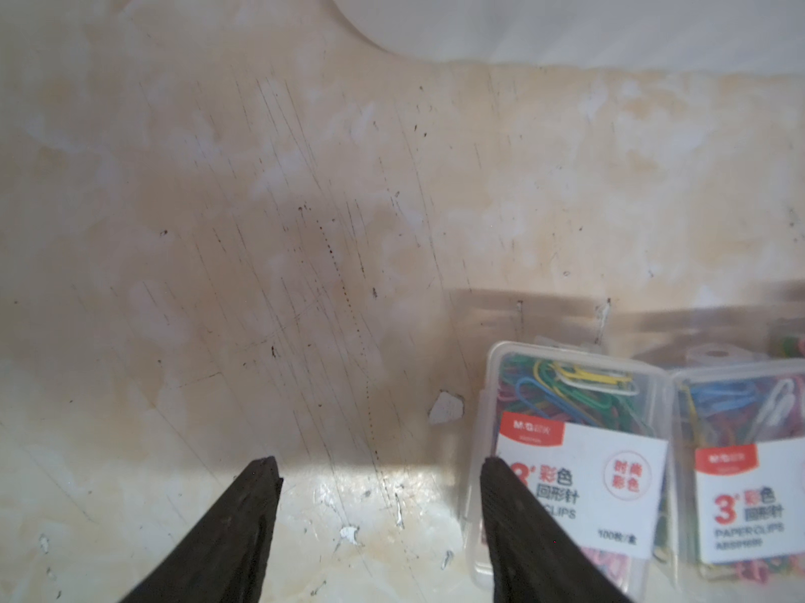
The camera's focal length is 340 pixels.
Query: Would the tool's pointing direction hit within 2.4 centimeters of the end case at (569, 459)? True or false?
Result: False
